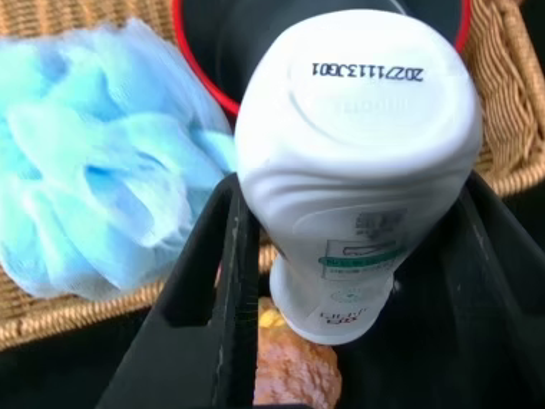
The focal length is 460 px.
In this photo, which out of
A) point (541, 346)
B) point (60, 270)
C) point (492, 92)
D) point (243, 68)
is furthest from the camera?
point (243, 68)

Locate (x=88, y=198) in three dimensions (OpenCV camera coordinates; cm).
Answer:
(-7.1, -0.2, 18.6)

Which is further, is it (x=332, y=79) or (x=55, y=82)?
(x=55, y=82)

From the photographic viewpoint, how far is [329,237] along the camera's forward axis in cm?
9.2

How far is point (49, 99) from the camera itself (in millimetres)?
202

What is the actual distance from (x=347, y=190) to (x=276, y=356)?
0.163 metres

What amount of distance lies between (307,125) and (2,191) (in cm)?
16.4

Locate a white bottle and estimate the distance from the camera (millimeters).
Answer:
(357,139), 78 millimeters

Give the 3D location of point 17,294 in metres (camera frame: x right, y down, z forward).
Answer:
(-0.148, 0.053, 0.282)

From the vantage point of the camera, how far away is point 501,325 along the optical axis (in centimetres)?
7.6

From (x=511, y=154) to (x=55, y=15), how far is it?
29.9cm

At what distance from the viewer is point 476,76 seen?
0.264 metres

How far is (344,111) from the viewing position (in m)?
0.080

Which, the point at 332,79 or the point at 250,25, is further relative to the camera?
the point at 250,25

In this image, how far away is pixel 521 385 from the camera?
0.069 meters

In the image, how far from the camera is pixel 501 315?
7.6cm

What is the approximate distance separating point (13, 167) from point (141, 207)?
5.7 centimetres

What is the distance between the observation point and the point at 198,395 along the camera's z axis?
0.222 ft
